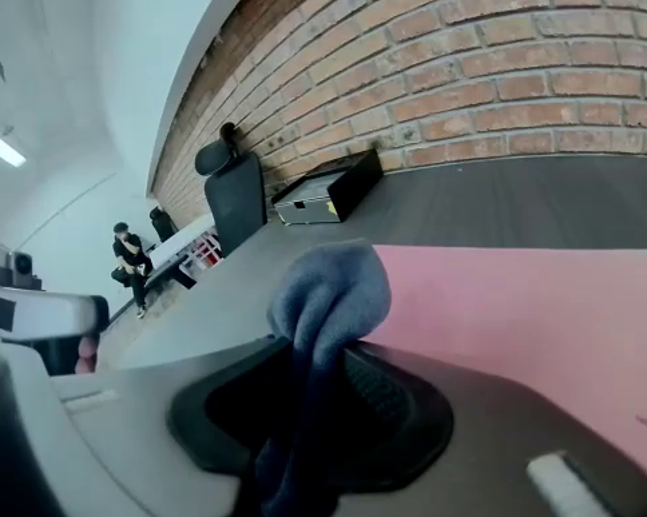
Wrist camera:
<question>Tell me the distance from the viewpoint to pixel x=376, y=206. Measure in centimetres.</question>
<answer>Its depth is about 41.1 centimetres.</answer>
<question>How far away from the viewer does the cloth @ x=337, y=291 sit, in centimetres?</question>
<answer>Maybe 11.1 centimetres.</answer>
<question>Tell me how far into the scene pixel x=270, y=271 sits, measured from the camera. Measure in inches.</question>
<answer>Roughly 14.7 inches.</answer>
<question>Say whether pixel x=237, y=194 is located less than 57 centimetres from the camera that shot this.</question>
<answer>No</answer>
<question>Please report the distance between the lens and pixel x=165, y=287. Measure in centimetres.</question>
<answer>It's roughly 265.3 centimetres from the lens.</answer>
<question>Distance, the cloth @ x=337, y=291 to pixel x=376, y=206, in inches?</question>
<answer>Best guess: 13.5 inches.</answer>
